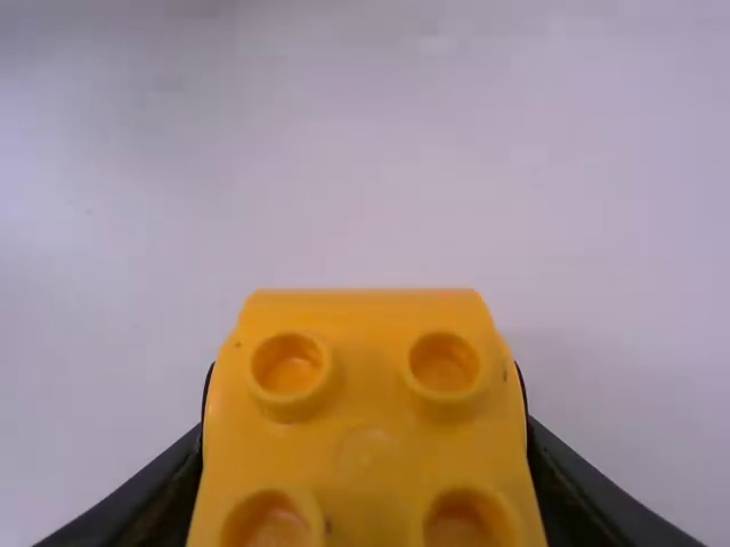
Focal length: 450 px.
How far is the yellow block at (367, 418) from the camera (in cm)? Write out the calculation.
Physical size ≈ 5.3 cm
Endpoints: (204, 418), (525, 418)
Apparent size = 525 − 204 = 321 px
Distance = focal length × physical size / apparent size = 450 × 5.3 / 321 = 7.4 cm
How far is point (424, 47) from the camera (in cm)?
19.3
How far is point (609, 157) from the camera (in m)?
0.15
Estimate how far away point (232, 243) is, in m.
0.15
